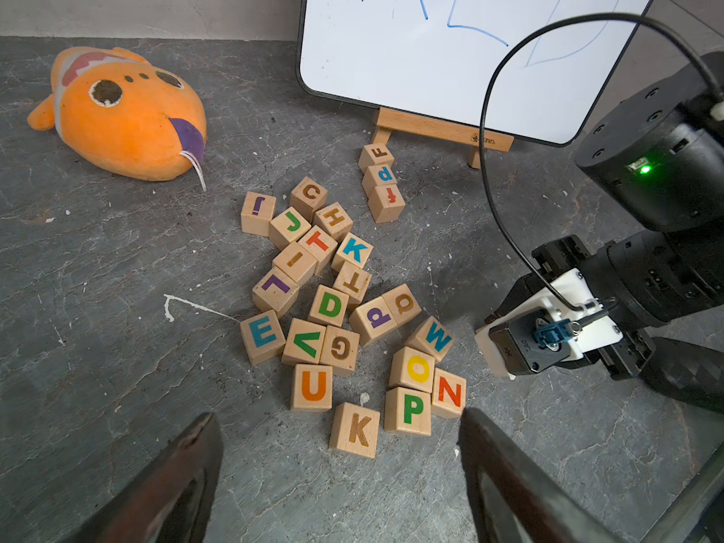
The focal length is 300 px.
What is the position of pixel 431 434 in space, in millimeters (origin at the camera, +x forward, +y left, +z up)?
(254, -54, -122)

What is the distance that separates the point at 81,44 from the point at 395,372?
527 mm

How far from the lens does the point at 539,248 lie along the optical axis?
257 mm

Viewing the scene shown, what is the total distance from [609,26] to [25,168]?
2.204 ft

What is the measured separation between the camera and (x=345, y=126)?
1.384 feet

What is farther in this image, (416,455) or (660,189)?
(416,455)

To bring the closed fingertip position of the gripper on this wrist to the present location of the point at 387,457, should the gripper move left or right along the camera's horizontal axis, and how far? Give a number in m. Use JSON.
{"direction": "right", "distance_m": 0.027}

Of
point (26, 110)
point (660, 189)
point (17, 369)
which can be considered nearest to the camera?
point (660, 189)

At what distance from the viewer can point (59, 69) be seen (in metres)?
0.244

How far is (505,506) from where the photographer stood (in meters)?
0.069

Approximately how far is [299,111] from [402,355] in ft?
1.081

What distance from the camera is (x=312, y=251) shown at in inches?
11.27

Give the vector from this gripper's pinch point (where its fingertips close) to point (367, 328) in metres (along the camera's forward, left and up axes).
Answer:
(0.173, -0.011, 0.000)

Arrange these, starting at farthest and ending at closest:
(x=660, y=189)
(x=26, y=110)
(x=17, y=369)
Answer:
(x=26, y=110), (x=17, y=369), (x=660, y=189)

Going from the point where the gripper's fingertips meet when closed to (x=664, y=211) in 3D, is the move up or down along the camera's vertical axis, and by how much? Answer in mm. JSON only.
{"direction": "up", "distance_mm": 78}

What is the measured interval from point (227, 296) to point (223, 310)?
0.013 m

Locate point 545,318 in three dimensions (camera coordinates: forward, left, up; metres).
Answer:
(0.207, -0.117, -0.028)

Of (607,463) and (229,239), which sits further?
(607,463)

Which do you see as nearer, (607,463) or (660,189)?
(660,189)

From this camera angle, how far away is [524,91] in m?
0.410

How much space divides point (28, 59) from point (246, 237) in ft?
1.094

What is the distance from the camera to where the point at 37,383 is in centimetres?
20.5

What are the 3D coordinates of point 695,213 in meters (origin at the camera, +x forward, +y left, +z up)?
(0.175, -0.177, 0.029)

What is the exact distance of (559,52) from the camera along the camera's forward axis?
1.293ft

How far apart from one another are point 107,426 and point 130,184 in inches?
8.26

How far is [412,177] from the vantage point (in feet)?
1.369

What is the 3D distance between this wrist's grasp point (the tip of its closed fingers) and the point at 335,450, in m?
0.176
